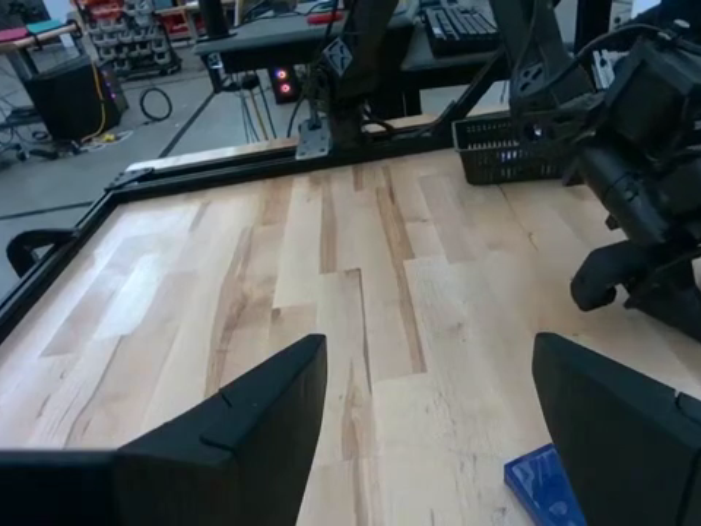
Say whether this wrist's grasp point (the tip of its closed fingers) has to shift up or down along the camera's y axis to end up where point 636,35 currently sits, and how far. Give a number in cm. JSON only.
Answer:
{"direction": "up", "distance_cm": 18.7}

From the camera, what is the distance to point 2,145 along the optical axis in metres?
3.95

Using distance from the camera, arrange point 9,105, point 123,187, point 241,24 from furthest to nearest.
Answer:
point 9,105 → point 241,24 → point 123,187

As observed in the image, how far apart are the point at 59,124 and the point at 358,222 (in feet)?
13.53

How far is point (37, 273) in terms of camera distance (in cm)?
56.6

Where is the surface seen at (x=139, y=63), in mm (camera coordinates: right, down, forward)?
(-2209, -2099, 5167)

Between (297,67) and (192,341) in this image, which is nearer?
(192,341)

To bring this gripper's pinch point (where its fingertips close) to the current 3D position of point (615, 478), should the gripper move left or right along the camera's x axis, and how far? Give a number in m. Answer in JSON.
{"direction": "right", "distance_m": 0.023}

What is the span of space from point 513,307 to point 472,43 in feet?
2.29

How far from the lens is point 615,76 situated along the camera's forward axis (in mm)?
333

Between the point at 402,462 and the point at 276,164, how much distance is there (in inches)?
20.63

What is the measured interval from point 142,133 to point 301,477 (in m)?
4.62

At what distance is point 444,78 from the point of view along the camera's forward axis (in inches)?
36.86

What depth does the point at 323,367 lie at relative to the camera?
100 millimetres

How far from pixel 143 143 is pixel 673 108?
4.20m

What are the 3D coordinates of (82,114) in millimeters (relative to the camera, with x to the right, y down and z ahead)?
(-2106, -1171, 3907)

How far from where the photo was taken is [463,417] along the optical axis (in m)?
0.31

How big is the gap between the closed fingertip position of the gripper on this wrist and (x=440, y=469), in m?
0.21

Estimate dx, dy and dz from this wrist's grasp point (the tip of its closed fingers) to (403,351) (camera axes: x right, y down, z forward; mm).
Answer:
(24, 50, 267)

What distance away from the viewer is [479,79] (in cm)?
66.2

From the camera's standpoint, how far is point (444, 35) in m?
0.92

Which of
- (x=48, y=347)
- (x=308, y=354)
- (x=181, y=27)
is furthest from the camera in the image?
(x=181, y=27)

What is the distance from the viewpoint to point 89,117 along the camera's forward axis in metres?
3.94

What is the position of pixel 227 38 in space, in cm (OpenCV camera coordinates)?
(-26.1, -47.9, 103.4)

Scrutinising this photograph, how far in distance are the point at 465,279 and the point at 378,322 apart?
93mm

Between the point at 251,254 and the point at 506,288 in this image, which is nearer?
the point at 506,288

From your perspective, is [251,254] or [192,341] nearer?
[192,341]
